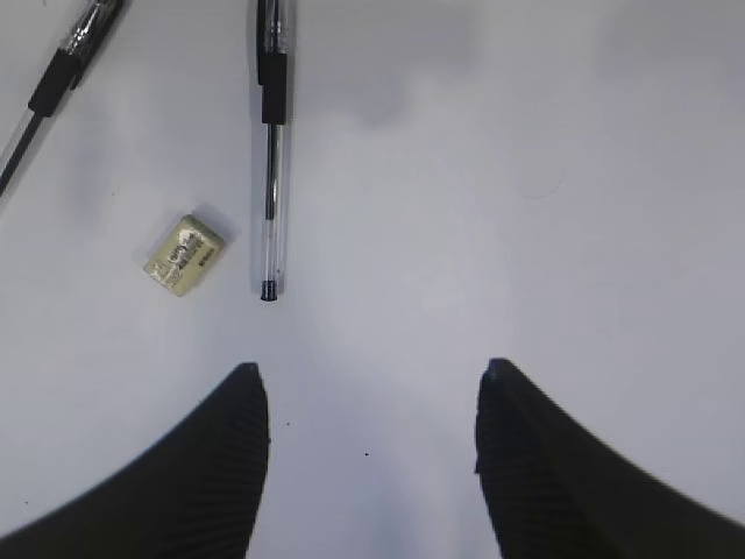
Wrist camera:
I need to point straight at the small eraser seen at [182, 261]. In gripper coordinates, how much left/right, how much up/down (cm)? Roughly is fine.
Left by 8 centimetres; down by 4 centimetres
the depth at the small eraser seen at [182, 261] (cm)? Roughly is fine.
26 centimetres
